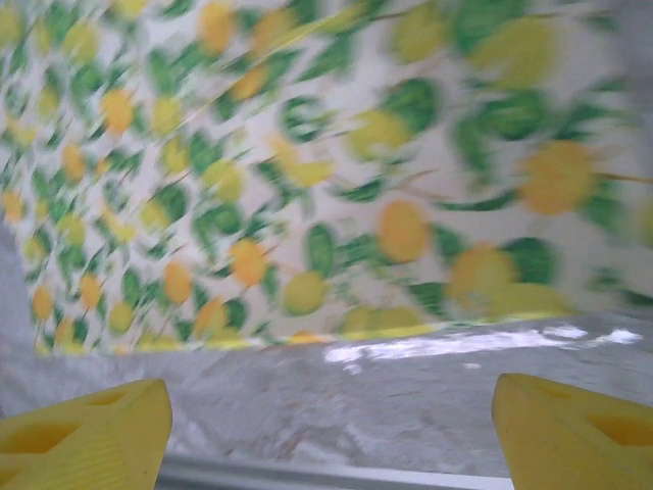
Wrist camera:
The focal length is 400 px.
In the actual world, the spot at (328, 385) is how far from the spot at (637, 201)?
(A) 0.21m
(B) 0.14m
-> B
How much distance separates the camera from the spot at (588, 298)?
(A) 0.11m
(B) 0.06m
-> A
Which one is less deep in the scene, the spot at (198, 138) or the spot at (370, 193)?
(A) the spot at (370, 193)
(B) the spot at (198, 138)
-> A
